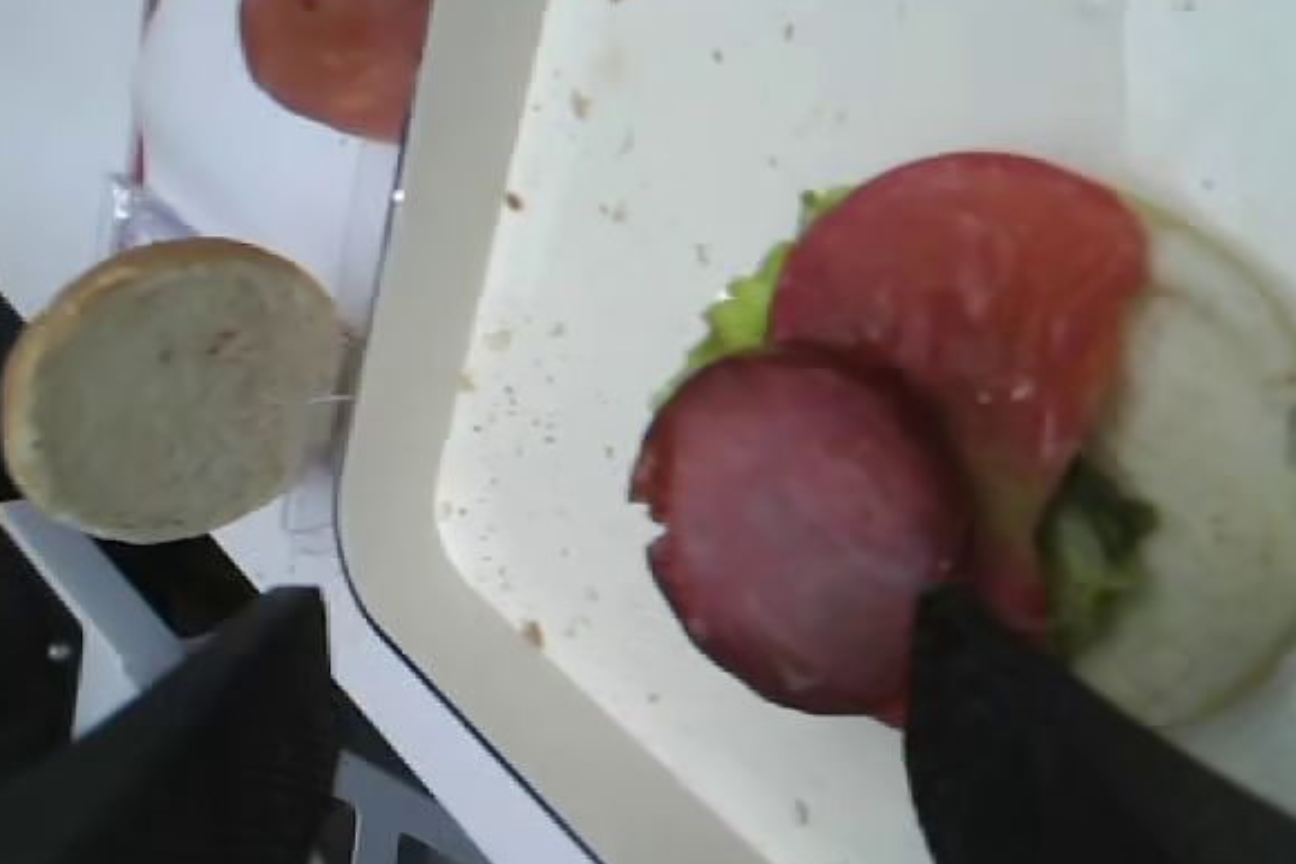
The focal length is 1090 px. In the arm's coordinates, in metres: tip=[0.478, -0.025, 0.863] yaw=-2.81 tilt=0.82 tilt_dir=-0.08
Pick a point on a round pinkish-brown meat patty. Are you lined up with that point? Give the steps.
Round pinkish-brown meat patty: at (801, 525)
Going straight down, the gripper lands at: (865, 584)
Error right in the image ≈ -0.009 m
Error up in the image ≈ 0.006 m
Image right, in the arm's axes = (cos(yaw), sin(yaw)) = (cos(-2.81), sin(-2.81)) = (-0.946, -0.326)
Image up, in the arm's axes = (-sin(yaw), cos(yaw)) = (0.326, -0.946)
Move = error right × image right + error up × image up = -0.009 × (-0.946, -0.326) + 0.006 × (0.326, -0.946) = (0.010, -0.003) m
Target = tip + move = (0.478, -0.025) + (0.010, -0.003) = (0.488, -0.028) m
Length of the move = √(0.010² + (-0.003)²) = 0.010 m
Lined up (within 0.02 m)? 0.010 < 0.02, so yes
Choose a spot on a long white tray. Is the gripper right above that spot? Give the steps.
Long white tray: at (441, 429)
Going straight down, the gripper lands at: (865, 584)
Error right in the image ≈ -0.141 m
Error up in the image ≈ 0.004 m
Image right, in the arm's axes = (cos(yaw), sin(yaw)) = (cos(-2.81), sin(-2.81)) = (-0.946, -0.326)
Image up, in the arm's axes = (-sin(yaw), cos(yaw)) = (0.326, -0.946)
Move = error right × image right + error up × image up = -0.141 × (-0.946, -0.326) + 0.004 × (0.326, -0.946) = (0.135, 0.042) m
Target = tip + move = (0.478, -0.025) + (0.135, 0.042) = (0.613, 0.017) m
Length of the move = √(0.135² + 0.042²) = 0.141 m
Lined up (within 0.02 m)? 0.141 ≥ 0.02, so no
